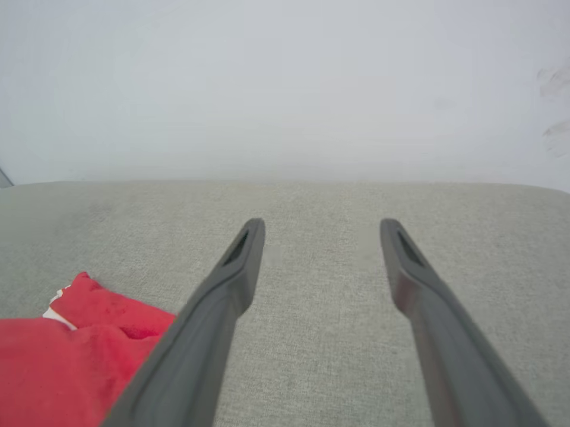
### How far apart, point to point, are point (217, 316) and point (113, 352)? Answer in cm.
The direct distance between point (217, 316) and point (113, 352) works out to 22.2 cm.

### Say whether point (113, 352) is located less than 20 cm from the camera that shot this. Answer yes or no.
no

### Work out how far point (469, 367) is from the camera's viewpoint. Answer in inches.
The camera is separated from point (469, 367) by 2.2 in.

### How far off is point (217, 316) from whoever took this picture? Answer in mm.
Looking through the camera, point (217, 316) is about 73 mm away.

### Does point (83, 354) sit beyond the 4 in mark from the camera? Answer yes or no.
yes

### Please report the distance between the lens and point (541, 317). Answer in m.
The estimated depth of point (541, 317) from the camera is 0.219 m.

